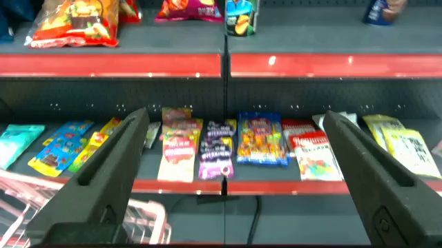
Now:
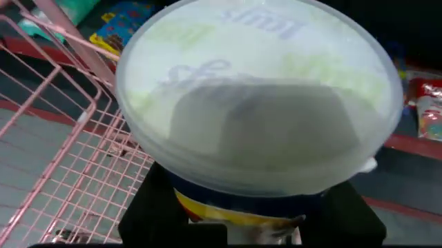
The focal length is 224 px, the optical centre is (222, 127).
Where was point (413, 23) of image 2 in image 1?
[274, 98]
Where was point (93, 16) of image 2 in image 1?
[37, 142]
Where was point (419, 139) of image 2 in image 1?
[301, 181]
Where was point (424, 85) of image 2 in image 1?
[294, 139]
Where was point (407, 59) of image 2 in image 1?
[285, 121]
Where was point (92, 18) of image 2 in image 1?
[36, 145]
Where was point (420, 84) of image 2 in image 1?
[292, 138]
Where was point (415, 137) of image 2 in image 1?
[298, 180]
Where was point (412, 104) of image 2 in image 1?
[291, 154]
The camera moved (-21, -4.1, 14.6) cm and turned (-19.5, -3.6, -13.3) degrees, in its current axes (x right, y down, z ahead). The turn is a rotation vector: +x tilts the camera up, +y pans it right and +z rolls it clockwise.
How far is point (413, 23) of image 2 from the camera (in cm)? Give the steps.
In image 1: (274, 98)
Lens distortion: small
Corrected for the turn = (274, 98) rotated by (19.5, 3.6, 13.3) degrees = (311, 30)
Disparity in x = 311 - 413 = -102 px
Pixels from centre = 311 - 222 = 89 px
Depth = (focal length * move right - pixels from centre * move ahead) / disparity = (224 * (-21) - 89 * 14.6) / (-102) = (-4704 - 1299.4) / (-102) = -6003.4 / (-102) = 58.9 cm
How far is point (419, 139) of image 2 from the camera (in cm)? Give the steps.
In image 1: (301, 181)
Lens distortion: small
Corrected for the turn = (301, 181) rotated by (19.5, 3.6, 13.3) degrees = (308, 123)
Disparity in x = 308 - 419 = -111 px
Pixels from centre = 308 - 222 = 86 px
Depth = (focal length * move right - pixels from centre * move ahead) / disparity = (224 * (-21) - 86 * 14.6) / (-111) = (-4704 - 1255.6) / (-111) = -5959.6 / (-111) = 53.7 cm
